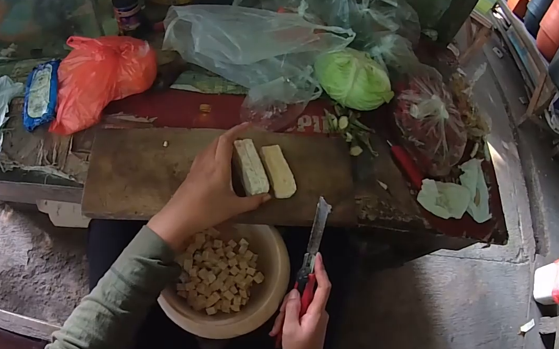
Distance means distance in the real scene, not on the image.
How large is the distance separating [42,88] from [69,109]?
10.0 cm

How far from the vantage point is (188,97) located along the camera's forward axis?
561 millimetres

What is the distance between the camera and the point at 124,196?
1.398 feet

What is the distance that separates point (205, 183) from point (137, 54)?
254mm

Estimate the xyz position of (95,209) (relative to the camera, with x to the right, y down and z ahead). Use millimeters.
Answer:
(-268, 46, 413)

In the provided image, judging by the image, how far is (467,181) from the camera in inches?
24.35

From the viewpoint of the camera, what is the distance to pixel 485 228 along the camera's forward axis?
0.60 meters

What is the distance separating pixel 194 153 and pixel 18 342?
2.116 feet

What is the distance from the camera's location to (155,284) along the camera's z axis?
35.6 cm

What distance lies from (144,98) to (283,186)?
0.993 feet

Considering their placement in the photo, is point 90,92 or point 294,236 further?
point 294,236

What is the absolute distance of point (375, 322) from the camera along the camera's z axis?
3.607ft

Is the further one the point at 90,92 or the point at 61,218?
the point at 61,218

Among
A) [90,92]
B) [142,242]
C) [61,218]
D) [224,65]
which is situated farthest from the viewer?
[61,218]

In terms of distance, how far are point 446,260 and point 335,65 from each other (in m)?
1.15

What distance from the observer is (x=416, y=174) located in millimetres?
590

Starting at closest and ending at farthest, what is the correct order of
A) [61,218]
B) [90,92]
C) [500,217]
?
[90,92], [500,217], [61,218]

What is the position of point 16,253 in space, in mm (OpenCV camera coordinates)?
(-1020, 283, 915)

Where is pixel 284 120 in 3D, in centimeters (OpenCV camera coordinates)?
(1.1, -9.5, 56.6)

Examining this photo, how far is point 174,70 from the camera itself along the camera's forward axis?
0.58 meters

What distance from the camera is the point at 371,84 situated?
561 mm

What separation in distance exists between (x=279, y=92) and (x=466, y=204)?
0.44 meters
